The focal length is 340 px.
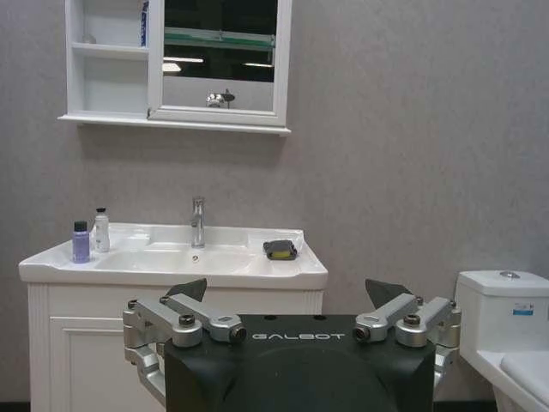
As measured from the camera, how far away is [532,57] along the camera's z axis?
1.34 metres

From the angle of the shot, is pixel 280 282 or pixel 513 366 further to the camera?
pixel 513 366

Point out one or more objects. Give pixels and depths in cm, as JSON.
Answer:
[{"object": "white bottle", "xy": [101, 230], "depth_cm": 111.2}, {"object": "washbasin", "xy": [172, 273], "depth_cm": 85.6}, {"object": "dark towel", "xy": [280, 249], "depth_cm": 116.6}, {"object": "cabinet", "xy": [107, 77], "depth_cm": 123.0}, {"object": "small purple bottle", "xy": [81, 243], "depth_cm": 98.4}]

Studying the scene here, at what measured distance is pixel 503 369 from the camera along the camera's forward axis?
3.771 feet

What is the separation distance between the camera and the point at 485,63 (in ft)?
4.35

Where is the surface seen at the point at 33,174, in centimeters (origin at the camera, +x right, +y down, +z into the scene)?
(-90.0, -12.9, 126.0)

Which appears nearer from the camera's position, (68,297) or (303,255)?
(68,297)

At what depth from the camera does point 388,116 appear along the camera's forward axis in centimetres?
132.7

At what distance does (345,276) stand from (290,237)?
298mm

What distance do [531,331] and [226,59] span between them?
150.9 cm

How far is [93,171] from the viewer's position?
1272mm

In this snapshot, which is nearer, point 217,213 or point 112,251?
point 112,251

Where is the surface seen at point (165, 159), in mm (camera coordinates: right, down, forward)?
(-403, -190, 1285)

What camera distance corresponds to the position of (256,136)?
1299 mm

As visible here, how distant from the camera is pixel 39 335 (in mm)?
870

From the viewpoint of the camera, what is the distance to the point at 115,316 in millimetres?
870

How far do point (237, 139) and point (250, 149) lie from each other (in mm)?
66

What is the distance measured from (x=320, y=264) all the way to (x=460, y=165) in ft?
2.65
